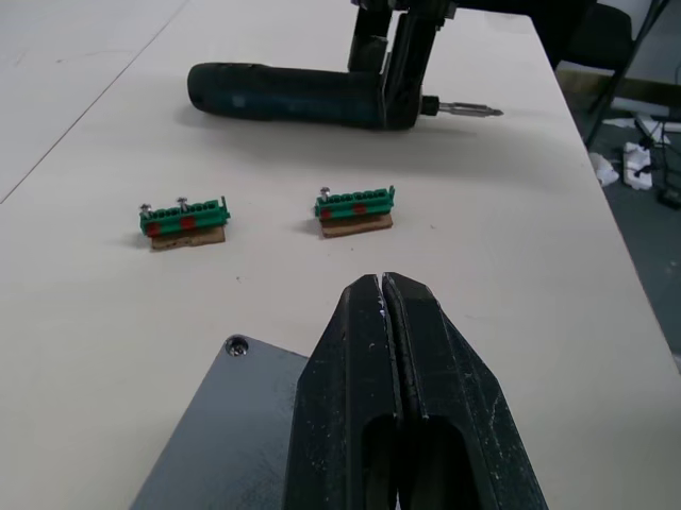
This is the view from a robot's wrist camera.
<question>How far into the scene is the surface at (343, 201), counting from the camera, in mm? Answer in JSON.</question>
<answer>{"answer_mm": 254}</answer>
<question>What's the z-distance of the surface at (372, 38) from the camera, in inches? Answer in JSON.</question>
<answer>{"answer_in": 12.7}</answer>
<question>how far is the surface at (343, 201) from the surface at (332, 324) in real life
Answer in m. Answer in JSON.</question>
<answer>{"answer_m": 0.183}</answer>
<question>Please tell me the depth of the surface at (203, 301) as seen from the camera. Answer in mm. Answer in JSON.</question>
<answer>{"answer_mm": 219}</answer>
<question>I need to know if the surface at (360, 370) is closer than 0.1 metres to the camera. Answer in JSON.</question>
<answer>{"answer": true}</answer>
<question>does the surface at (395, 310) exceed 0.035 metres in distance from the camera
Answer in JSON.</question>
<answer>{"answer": true}</answer>
